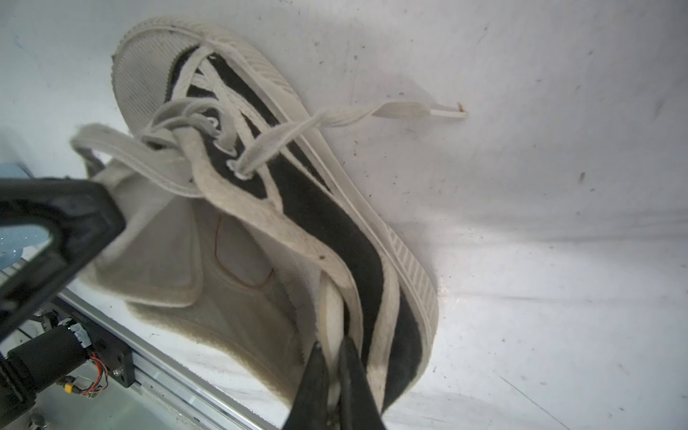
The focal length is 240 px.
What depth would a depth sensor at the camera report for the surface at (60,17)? 20.2 cm
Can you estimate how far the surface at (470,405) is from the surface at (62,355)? 47.0 cm
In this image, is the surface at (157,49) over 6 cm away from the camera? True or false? true
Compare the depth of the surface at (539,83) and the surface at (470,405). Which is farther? the surface at (470,405)
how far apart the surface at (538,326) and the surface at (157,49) 25.6 cm
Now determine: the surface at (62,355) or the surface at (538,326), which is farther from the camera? the surface at (62,355)
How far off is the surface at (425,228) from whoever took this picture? 14.0 cm
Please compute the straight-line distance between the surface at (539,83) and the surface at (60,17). 34.9 cm
